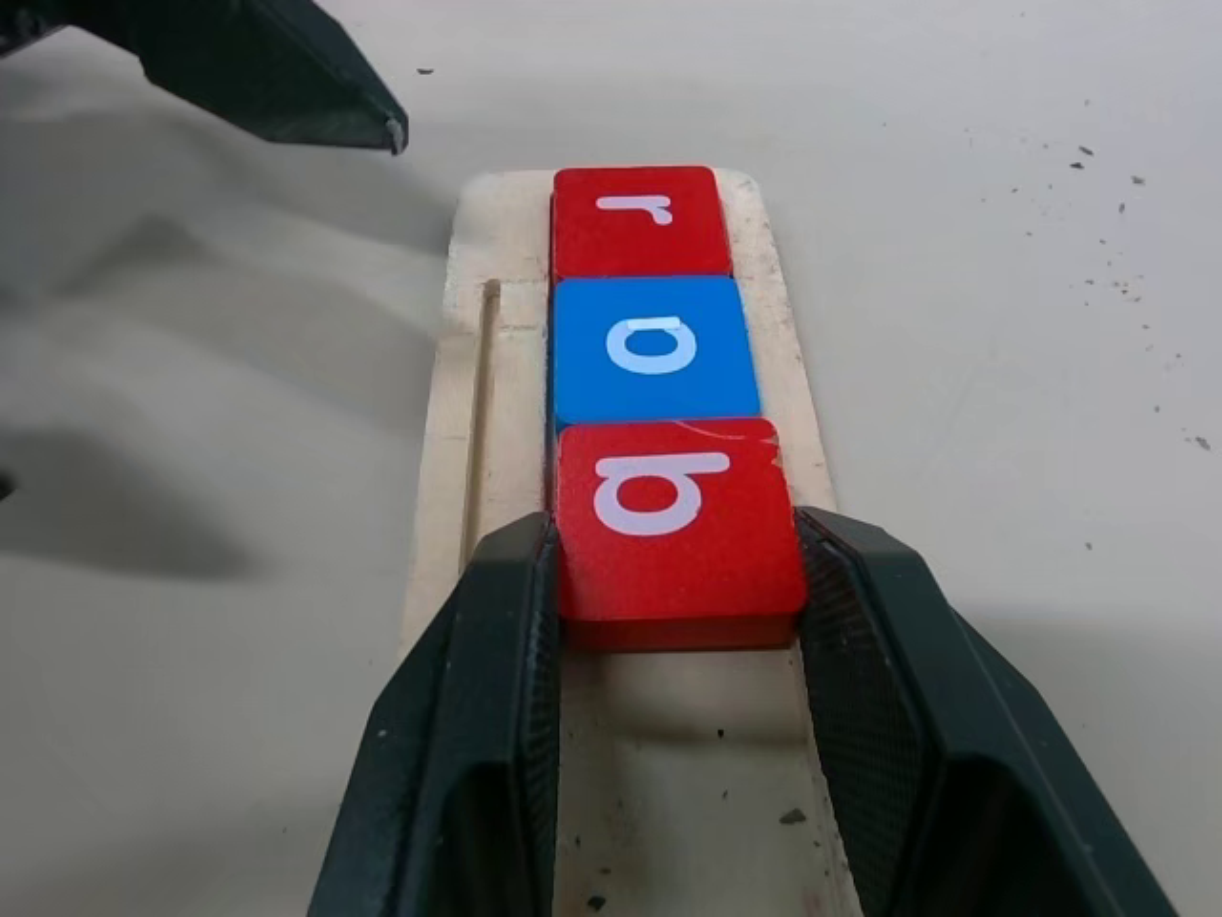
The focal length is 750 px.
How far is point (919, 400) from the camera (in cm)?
12.6
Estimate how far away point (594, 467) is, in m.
0.10
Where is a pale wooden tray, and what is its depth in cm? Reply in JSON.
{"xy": [690, 755], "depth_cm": 9.4}
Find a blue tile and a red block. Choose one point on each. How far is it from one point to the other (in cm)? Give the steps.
Blue tile: pixel (673, 333), depth ≈ 12.2 cm
Red block: pixel (680, 549), depth ≈ 9.1 cm
Difference in the image plane ≈ 3.1 cm
Depth difference = 12.2 - 9.1 = 3.1 cm
Distance = √(difference in the image plane² + depth difference²) = √(3.1² + 3.1²) = 4.4 cm
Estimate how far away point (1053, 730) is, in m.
0.06
